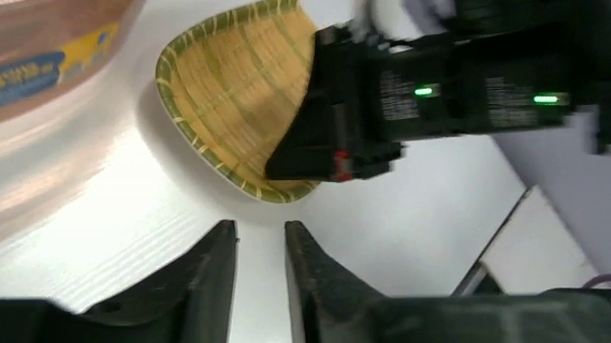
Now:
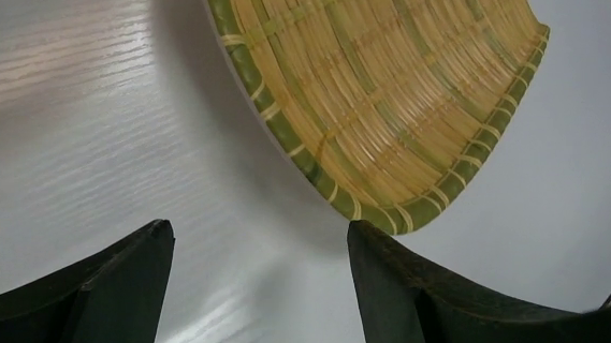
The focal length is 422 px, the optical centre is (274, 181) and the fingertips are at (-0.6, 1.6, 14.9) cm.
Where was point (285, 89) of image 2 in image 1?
[212, 140]
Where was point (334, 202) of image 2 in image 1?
[244, 188]
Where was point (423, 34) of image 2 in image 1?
[292, 101]
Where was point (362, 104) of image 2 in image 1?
[261, 143]
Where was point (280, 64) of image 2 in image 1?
[208, 129]
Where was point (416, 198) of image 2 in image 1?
[296, 185]
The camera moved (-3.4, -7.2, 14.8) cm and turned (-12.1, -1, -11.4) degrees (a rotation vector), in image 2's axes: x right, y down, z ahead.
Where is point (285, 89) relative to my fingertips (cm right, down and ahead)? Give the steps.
Match in image 1: (212, 140)
Lens distortion: small
With the camera's turn undone = (212, 140) rotated by (12.1, 1, 11.4) degrees = (236, 36)
Disparity in y = 36 - 89 = -53 px
Pixels from centre = 36 - 181 = -145 px
Depth = (focal length * move down - pixels from centre * move ahead) / disparity = (422 * (-7.2) - (-145) * 14.8) / (-53) = (-3038.4 - (-2146)) / (-53) = -892.4 / (-53) = 16.8 cm
Right of the camera = (x - centre x) * depth / focal length = (285 - 274) * 16.8 / 422 = 0.4 cm
Down from the camera = (y - centre y) * depth / focal length = (89 - 181) * 16.8 / 422 = -3.7 cm
From the fingertips = (right, down, depth) - fingertips = (0.4, -3.7, 16.8) - (-0.6, 1.6, 14.9) = (1.0, -5.3, 1.9) cm
Between the fingers? no
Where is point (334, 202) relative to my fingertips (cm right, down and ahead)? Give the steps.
Match in image 1: (244, 188)
Lens distortion: small
With the camera's turn undone = (244, 188) rotated by (12.1, 1, 11.4) degrees = (259, 93)
Disparity in y = 93 - 202 = -109 px
Pixels from centre = 93 - 181 = -88 px
Depth = (focal length * move down - pixels from centre * move ahead) / disparity = (422 * (-7.2) - (-88) * 14.8) / (-109) = (-3038.4 - (-1302.4)) / (-109) = -1736 / (-109) = 15.9 cm
Right of the camera = (x - centre x) * depth / focal length = (334 - 274) * 15.9 / 422 = 2.3 cm
Down from the camera = (y - centre y) * depth / focal length = (202 - 181) * 15.9 / 422 = 0.8 cm
From the fingertips = (right, down, depth) - fingertips = (2.3, 0.8, 15.9) - (-0.6, 1.6, 14.9) = (2.9, -0.8, 1.0) cm
Between the fingers? maybe
